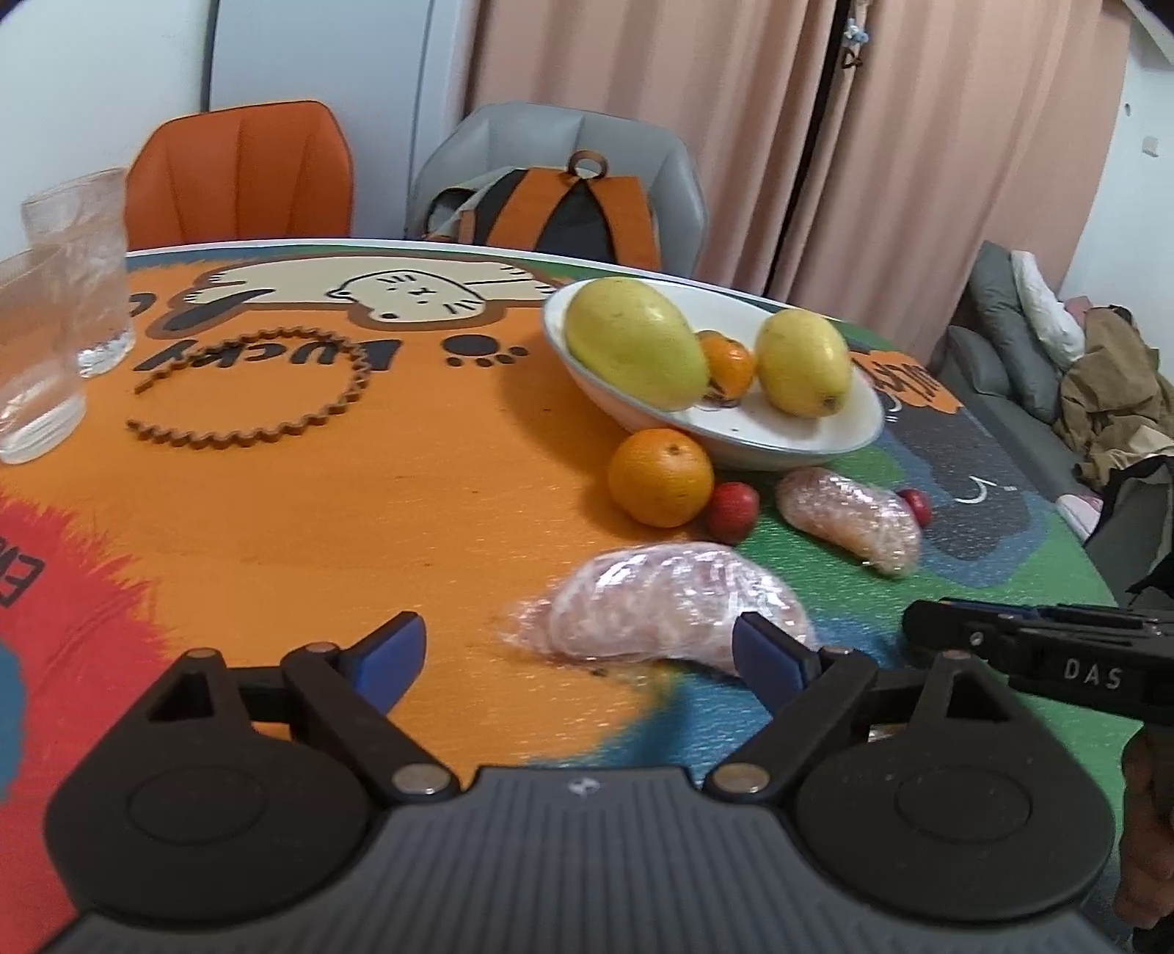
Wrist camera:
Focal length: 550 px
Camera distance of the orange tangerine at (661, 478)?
21 centimetres
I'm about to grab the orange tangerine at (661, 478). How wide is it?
4 centimetres
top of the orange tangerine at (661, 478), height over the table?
4 centimetres
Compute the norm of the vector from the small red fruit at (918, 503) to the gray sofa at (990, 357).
196 centimetres
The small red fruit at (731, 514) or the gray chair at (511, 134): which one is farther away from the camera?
The gray chair
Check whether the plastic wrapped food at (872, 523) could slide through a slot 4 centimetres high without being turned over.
Yes
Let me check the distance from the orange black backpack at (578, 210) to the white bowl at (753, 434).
58 centimetres
